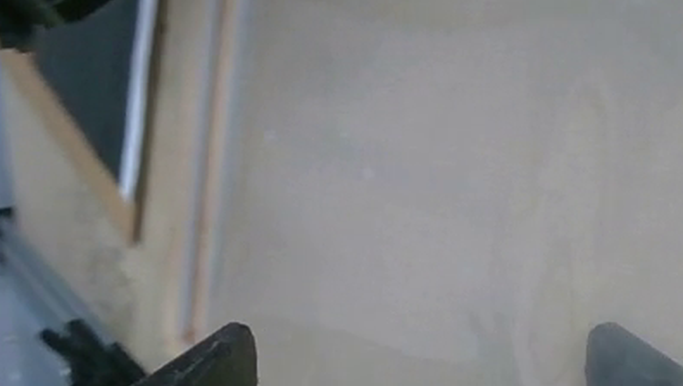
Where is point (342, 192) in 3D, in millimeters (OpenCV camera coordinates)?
(1, 0, 327)

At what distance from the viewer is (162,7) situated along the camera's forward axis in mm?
423

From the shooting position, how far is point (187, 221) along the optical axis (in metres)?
0.447

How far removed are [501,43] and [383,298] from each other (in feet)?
0.403

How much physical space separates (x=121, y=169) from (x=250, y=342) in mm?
370

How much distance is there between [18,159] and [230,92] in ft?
1.218

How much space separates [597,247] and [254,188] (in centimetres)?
20.0

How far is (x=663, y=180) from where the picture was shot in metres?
0.206

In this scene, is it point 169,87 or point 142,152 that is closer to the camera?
point 169,87

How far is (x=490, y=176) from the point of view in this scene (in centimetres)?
25.8

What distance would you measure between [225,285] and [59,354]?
265 mm

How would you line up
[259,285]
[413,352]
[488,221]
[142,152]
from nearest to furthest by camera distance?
[488,221] → [413,352] → [259,285] → [142,152]

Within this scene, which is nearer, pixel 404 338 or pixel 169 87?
pixel 404 338

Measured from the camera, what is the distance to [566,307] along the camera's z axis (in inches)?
9.48

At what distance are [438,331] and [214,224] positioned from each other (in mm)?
171

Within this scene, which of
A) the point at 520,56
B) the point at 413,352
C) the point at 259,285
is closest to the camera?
the point at 520,56

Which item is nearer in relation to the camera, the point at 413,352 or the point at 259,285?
the point at 413,352

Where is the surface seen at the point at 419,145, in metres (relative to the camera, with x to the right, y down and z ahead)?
(0.030, -0.017, 0.284)

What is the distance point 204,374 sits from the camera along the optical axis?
11.5cm

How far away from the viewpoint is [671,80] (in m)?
0.200

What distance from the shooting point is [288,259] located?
37.0 cm

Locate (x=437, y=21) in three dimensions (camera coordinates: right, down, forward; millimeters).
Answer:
(34, -60, 267)

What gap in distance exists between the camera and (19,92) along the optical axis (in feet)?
2.055
